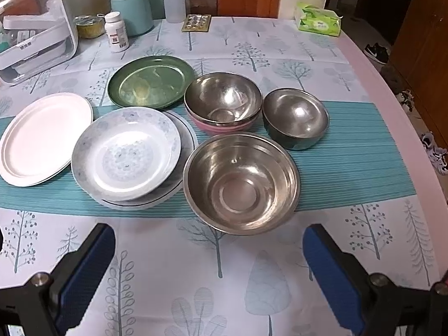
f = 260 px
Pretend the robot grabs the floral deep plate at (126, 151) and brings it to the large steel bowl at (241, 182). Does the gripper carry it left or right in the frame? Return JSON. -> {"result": "right"}
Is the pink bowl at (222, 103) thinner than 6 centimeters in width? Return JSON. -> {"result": false}
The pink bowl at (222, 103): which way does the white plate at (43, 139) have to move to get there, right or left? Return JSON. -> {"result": "right"}
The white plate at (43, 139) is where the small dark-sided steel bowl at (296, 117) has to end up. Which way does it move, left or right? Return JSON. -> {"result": "left"}
